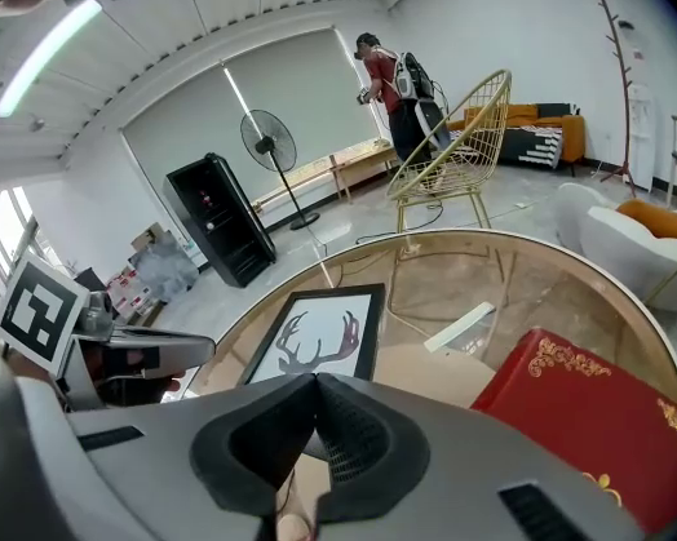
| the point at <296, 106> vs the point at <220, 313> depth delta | 0.90 metres. |
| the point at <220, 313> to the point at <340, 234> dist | 1.18 metres. |
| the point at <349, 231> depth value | 1.65 metres. |
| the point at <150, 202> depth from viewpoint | 1.98 metres. |
